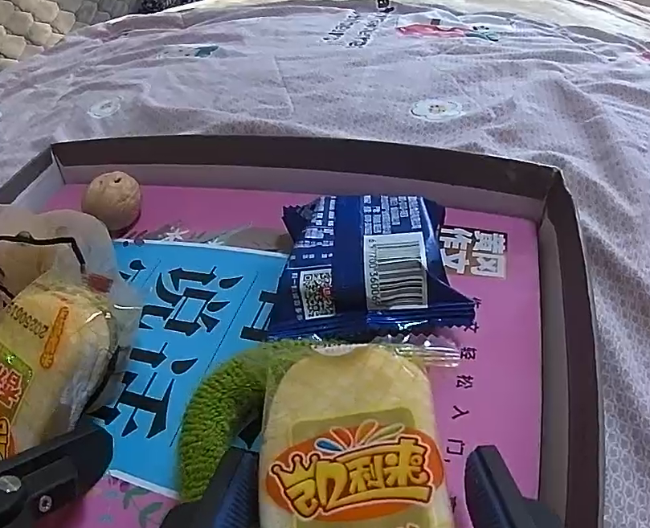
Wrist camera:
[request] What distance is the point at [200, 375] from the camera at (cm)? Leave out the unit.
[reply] 17.2
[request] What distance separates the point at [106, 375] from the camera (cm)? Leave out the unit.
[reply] 16.1
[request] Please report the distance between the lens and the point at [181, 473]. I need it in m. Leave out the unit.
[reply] 0.123
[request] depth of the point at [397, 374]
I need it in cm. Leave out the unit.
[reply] 10.9
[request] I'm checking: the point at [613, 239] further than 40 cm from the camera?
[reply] no
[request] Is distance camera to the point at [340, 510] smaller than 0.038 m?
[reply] no
